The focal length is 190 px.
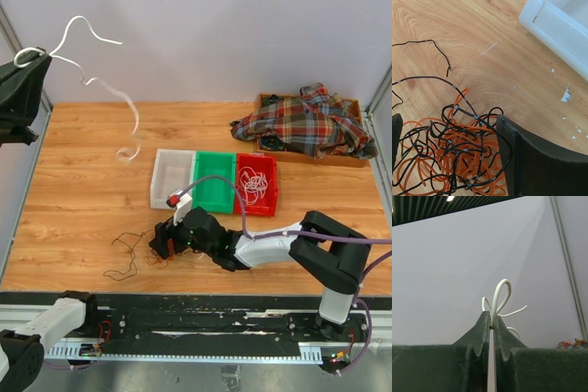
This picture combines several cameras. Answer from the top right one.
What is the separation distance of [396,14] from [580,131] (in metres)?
0.277

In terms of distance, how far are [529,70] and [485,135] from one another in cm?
8.2

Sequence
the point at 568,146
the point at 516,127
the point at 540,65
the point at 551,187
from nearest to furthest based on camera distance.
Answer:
the point at 551,187, the point at 516,127, the point at 568,146, the point at 540,65

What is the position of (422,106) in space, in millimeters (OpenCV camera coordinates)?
(-80, 10, 216)

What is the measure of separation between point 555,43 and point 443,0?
163 mm

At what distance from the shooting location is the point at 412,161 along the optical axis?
200 millimetres

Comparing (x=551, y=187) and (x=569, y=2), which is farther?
(x=569, y=2)

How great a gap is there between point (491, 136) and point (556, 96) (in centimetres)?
7.3

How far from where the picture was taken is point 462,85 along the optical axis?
0.214m

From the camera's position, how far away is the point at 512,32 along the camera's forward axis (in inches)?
8.56

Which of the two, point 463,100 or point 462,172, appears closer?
point 462,172

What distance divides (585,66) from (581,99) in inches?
1.52

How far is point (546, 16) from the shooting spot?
6.65 inches

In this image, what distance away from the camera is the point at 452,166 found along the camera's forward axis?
0.591ft

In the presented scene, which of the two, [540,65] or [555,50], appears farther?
[540,65]

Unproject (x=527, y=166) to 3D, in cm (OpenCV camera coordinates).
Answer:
(1.6, 3.1, 8.8)

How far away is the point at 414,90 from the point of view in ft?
0.733

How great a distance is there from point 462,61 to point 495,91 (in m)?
0.054

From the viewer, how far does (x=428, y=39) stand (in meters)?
0.236

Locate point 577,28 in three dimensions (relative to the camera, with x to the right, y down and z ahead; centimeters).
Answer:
(6.6, -5.4, 15.8)

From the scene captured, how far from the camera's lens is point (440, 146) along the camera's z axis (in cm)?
18.5

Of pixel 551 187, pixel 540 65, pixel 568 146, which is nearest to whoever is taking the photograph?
pixel 551 187

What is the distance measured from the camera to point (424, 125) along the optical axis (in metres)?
0.211
